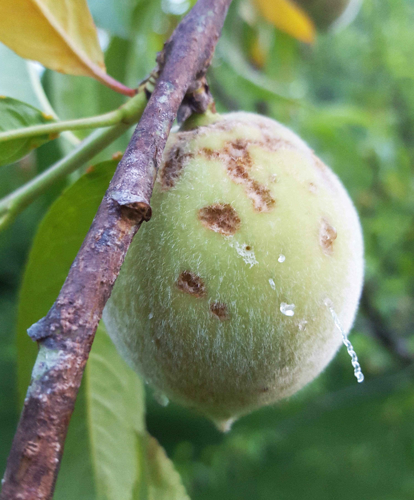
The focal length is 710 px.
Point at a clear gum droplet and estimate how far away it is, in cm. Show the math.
Position in the image: (345, 341)
Opposite edges: (326, 298), (362, 380)
Apparent span = √((362 - 326)² + (380 - 298)²) = 90 px
Actual span ≈ 1.4 cm
Depth = focal length × actual span / apparent span = 710 × 1.4 / 90 = 11.0 cm
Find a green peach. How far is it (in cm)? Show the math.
Position in the image: (238, 270)
Opposite edges: (201, 410), (276, 122)
Apparent span = √((276 - 201)² + (410 - 122)²) = 298 px
Actual span ≈ 4.7 cm
Depth = focal length × actual span / apparent span = 710 × 4.7 / 298 = 11.2 cm
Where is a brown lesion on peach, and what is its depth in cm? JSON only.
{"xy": [173, 165], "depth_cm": 11.7}
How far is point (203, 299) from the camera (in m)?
0.109
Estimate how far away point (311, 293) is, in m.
0.110
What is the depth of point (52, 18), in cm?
12.7
